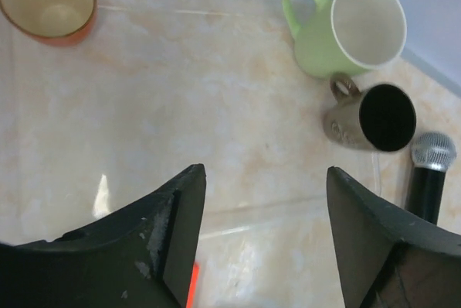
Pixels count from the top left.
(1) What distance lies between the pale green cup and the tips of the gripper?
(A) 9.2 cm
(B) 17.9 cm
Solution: B
